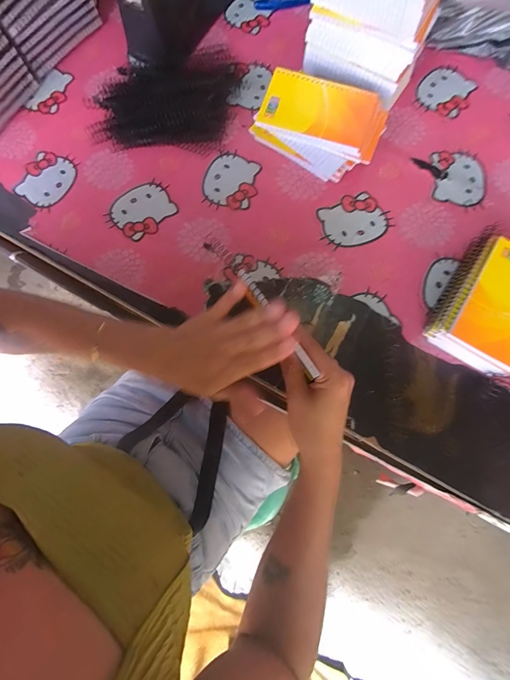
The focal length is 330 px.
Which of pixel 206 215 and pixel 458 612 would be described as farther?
pixel 458 612

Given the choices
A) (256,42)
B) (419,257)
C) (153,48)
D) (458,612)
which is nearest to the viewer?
(419,257)

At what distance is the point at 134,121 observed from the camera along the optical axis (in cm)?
44.8

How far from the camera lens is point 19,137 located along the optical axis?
1.547 feet

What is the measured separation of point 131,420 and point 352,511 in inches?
38.40

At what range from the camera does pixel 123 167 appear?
45.8cm

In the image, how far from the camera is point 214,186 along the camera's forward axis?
0.447m

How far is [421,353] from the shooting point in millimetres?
396

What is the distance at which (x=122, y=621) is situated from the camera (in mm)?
193

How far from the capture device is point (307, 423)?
32.3cm

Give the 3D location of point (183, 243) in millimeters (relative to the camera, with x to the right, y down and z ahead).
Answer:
(-93, -124, 428)

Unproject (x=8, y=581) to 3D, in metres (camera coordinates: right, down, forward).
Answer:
(-0.131, 0.129, 0.176)

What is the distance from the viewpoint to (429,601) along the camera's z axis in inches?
43.85

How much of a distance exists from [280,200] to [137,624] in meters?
0.443

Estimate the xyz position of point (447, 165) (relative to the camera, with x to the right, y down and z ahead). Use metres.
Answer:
(0.260, -0.236, 0.447)

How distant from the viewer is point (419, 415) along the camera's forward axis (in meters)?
0.377

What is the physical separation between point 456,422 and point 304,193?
339 millimetres

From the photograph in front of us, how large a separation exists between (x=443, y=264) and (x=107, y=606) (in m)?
0.466

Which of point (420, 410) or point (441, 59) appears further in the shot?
point (441, 59)

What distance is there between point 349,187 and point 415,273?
0.143 m

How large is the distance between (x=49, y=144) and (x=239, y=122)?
0.883 feet

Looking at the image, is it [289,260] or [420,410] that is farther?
[289,260]

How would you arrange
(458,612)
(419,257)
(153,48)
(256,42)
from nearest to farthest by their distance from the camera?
(419,257), (153,48), (256,42), (458,612)
